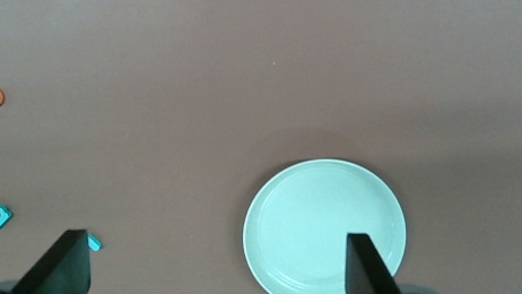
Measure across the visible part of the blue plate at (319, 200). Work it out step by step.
True span ≈ 19.7 cm
Edges: (258, 280), (387, 186)
Span in the image = √((387 - 258)² + (280 - 186)²) = 160 px
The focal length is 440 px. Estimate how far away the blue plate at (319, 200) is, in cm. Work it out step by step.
Distance = focal length · true span / span in the image = 440 · 19.7 / 160 = 54.2 cm
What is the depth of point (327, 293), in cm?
55.3
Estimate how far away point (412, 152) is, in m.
0.540
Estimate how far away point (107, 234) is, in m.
0.563
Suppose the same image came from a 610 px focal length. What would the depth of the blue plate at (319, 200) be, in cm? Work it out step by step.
Distance = focal length · true span / span in the image = 610 · 19.7 / 160 = 75.1 cm
